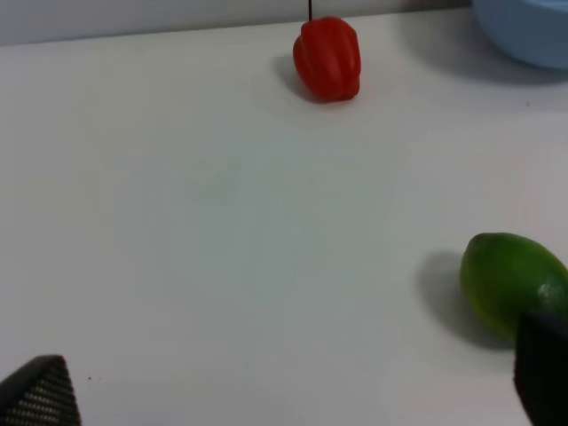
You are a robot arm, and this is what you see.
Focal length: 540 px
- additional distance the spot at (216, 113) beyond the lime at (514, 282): 21 centimetres
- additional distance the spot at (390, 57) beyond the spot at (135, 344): 22 centimetres
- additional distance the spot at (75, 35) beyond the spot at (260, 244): 22 centimetres
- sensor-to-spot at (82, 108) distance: 56 centimetres
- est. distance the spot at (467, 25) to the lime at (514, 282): 40 centimetres
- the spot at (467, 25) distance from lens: 63 centimetres
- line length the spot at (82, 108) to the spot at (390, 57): 33 centimetres
